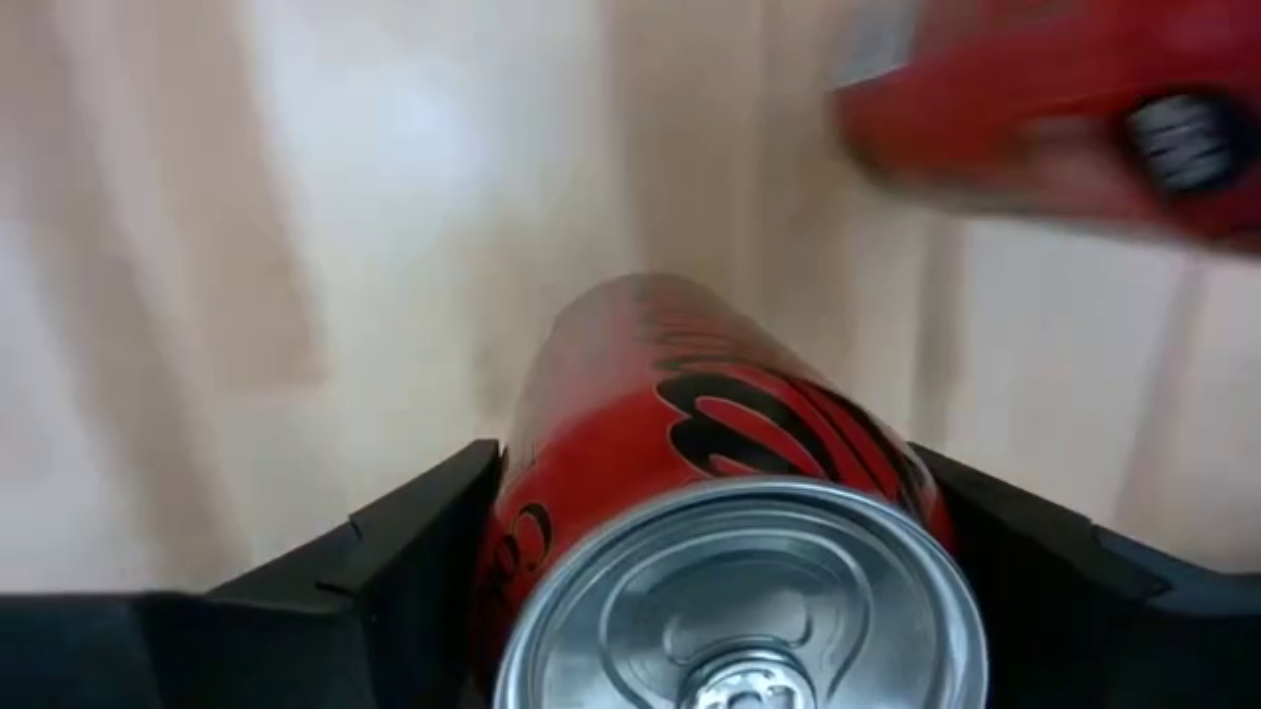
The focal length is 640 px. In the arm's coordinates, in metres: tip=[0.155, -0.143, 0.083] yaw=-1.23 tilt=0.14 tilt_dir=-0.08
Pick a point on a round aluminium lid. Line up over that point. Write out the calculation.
Round aluminium lid: pixel (763, 593)
Where the gripper would land: (695, 473)
Error right in the image: about 0.004 m
Error up in the image: about -0.003 m
Image right, in the arm's axes = (cos(yaw), sin(yaw)) = (cos(-1.23), sin(-1.23)) = (0.334, -0.942)
Image up, in the arm's axes = (-sin(yaw), cos(yaw)) = (0.942, 0.334)
Move = error right * image right + error up * image up = 0.004 * (0.334, -0.942) + (-0.003) * (0.942, 0.334) = (-0.001, -0.005) m
Goal = tip + move = (0.155, -0.143) + (-0.001, -0.005) = (0.154, -0.148) m
Distance to move = sqrt((-0.001)^2 + (-0.005)^2) = 0.005 m
Lined up already (within 0.02 m)? 0.005 < 0.02, so yes
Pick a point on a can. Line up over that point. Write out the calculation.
Can: pixel (716, 568)
Where the gripper would land: (695, 473)
Error right in the image: about -0.002 m
Error up in the image: about 0.002 m
Image right, in the arm's axes = (cos(yaw), sin(yaw)) = (cos(-1.23), sin(-1.23)) = (0.334, -0.942)
Image up, in the arm's axes = (-sin(yaw), cos(yaw)) = (0.942, 0.334)
Move = error right * image right + error up * image up = -0.002 * (0.334, -0.942) + 0.002 * (0.942, 0.334) = (0.001, 0.003) m
Goal = tip + move = (0.155, -0.143) + (0.001, 0.003) = (0.156, -0.140) m
Distance to move = sqrt(0.001^2 + 0.003^2) = 0.003 m
Lined up already (within 0.02 m)? 0.003 < 0.02, so yes
